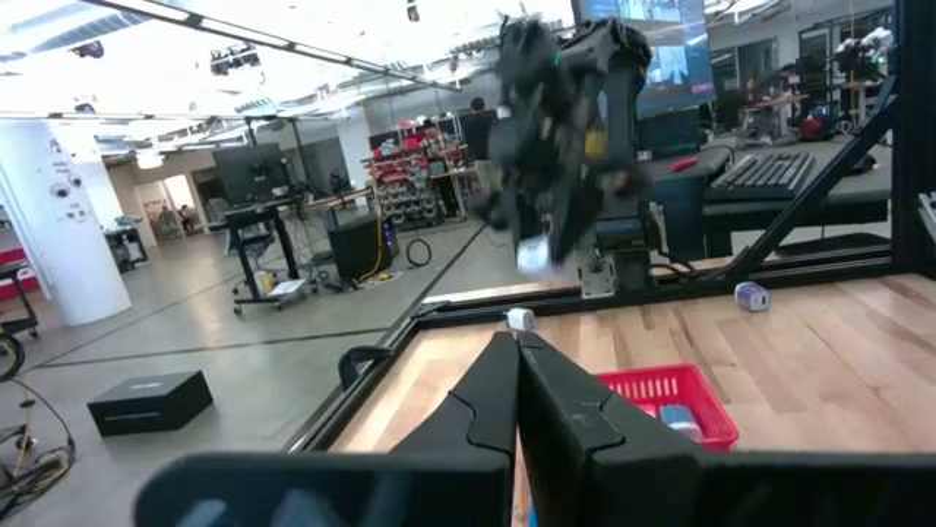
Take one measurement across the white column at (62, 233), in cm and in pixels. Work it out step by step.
Actual size: about 188.9 cm
Opposite edges: (41, 121), (79, 324)
Size in pixels = sqrt((79 - 41)^2 + (324 - 121)^2) = 207 px
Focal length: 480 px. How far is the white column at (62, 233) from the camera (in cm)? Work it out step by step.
Depth = focal length * actual size / size in pixels = 480 * 188.9 / 207 = 438.0 cm
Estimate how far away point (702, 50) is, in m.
1.383
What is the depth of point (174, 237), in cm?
537.7
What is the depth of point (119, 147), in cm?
507.2
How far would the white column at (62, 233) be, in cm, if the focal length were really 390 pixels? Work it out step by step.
Depth = focal length * actual size / size in pixels = 390 * 188.9 / 207 = 355.9 cm
